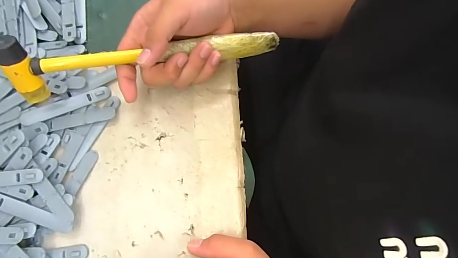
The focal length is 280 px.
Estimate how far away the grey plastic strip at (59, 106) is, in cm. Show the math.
Edges: (19, 120), (110, 92)
True size: about 10.7 cm
Apparent size = sqrt((110 - 19)^2 + (120 - 92)^2) = 95 px
Distance from the camera = focal length * true size / apparent size = 280 * 10.7 / 95 = 31.5 cm
